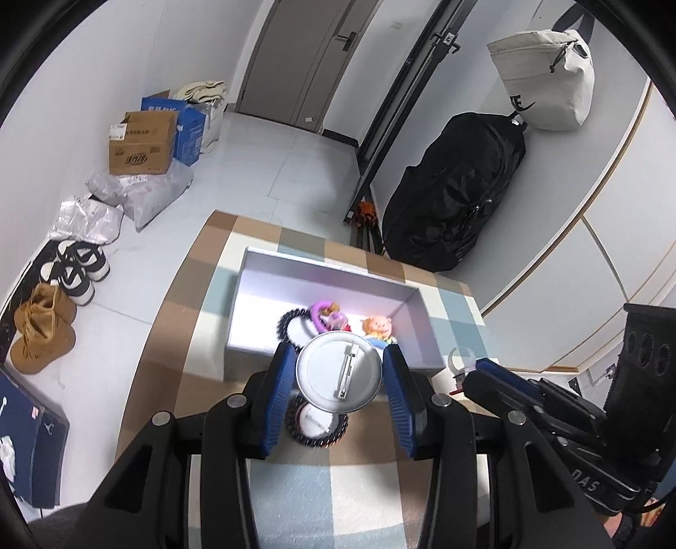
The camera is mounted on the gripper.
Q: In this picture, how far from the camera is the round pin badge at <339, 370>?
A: approximately 12 cm
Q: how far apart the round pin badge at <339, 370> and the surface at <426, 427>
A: approximately 6 cm
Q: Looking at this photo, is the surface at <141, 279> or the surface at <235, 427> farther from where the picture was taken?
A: the surface at <141, 279>
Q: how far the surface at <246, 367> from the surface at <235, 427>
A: approximately 11 cm
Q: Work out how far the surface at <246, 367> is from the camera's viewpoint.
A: approximately 17 cm
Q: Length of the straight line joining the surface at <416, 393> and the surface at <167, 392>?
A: approximately 18 cm
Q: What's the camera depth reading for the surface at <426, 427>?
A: approximately 7 cm
